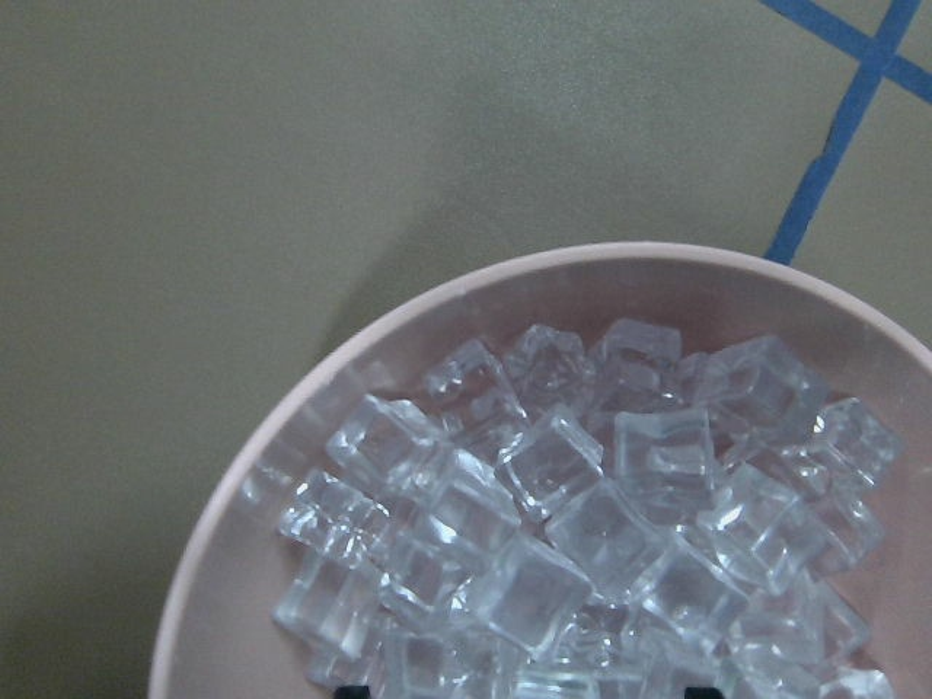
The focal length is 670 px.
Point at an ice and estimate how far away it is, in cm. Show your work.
Pixel: (551, 465)
Edge pixels: (511, 491), (588, 435)
Size in pixels = sqrt((588 - 511)^2 + (491 - 435)^2) = 95 px
Actual size ≈ 2.7 cm
Depth = focal length * actual size / size in pixels = 670 * 2.7 / 95 = 19.0 cm
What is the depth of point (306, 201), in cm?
23.0
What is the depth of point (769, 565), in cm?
18.5
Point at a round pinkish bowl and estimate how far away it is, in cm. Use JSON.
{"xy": [222, 648], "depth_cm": 16.1}
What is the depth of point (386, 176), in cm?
23.3
